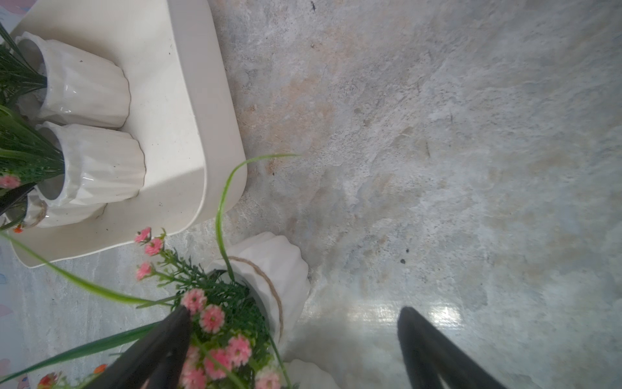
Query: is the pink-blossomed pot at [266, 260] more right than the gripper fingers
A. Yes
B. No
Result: B. No
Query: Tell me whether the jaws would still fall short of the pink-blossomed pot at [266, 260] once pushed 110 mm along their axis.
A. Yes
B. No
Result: B. No
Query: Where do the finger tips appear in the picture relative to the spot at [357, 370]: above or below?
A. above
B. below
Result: A. above
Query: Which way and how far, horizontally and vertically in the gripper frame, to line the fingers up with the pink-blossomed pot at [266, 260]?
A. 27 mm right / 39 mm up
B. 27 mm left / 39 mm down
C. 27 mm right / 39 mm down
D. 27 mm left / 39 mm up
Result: B. 27 mm left / 39 mm down
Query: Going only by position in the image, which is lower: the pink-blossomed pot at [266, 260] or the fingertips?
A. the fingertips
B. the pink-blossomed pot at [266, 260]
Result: A. the fingertips
